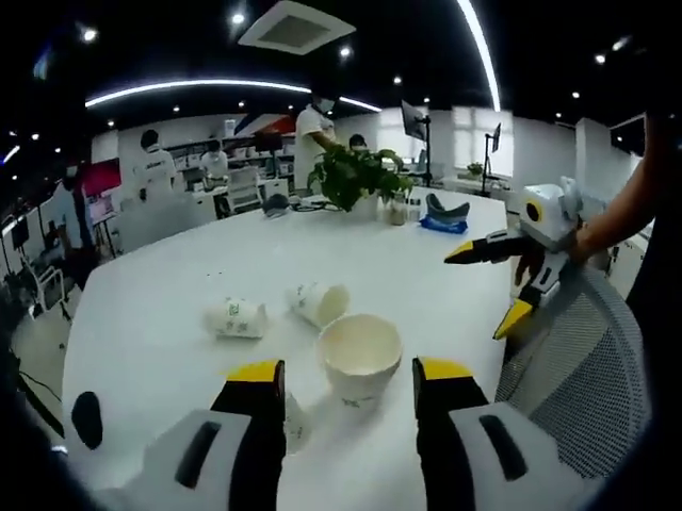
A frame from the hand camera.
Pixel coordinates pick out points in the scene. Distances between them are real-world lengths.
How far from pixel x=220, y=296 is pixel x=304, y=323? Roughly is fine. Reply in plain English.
About 21 cm, straight-line.
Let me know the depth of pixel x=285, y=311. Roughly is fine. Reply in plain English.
Around 39 cm.
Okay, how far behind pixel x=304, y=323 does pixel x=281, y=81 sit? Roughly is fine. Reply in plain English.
Pixel x=281, y=81 is farther by 293 cm.
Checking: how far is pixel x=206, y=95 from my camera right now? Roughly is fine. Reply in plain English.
Maybe 323 cm.
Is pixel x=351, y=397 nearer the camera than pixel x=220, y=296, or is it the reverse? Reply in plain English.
That's pixel x=351, y=397.
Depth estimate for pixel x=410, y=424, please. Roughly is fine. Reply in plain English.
19 cm from the camera.
